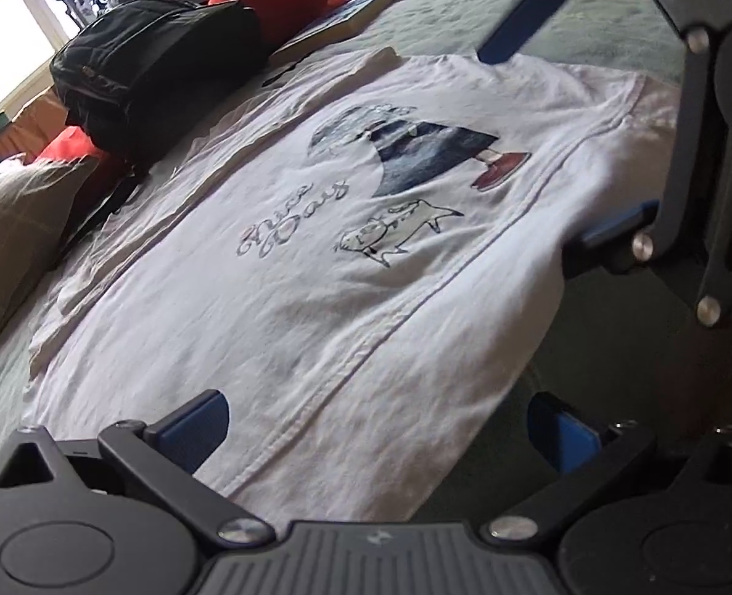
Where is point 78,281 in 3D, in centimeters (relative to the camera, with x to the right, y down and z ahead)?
(-28.8, -1.5, 39.6)

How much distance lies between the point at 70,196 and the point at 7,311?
21.4 cm

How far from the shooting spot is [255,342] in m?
0.20

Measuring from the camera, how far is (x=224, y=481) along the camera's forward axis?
159 millimetres

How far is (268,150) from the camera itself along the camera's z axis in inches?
14.44

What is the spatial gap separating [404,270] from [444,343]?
0.04m

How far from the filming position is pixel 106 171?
2.239ft

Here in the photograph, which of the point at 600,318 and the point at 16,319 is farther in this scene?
the point at 16,319

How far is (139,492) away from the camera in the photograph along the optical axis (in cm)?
7.5

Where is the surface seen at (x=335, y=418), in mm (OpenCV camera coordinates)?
(-11, 43, 159)

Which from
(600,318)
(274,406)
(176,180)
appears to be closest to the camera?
(600,318)

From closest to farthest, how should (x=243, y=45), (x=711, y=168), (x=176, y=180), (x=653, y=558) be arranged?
(x=653, y=558) < (x=711, y=168) < (x=176, y=180) < (x=243, y=45)

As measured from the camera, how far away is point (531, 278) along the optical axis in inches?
5.80

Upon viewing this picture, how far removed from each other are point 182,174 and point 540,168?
385 mm

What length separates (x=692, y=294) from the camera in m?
0.10

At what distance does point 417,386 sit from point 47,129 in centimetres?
193.9

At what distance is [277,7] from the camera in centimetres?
85.4

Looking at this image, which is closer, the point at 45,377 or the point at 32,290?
the point at 45,377

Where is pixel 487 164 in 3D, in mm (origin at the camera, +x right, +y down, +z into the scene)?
(61, -66, 219)

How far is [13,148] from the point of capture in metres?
1.37

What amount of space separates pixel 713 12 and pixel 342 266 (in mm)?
178

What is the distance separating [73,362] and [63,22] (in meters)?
2.53

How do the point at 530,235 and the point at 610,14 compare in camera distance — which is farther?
the point at 610,14
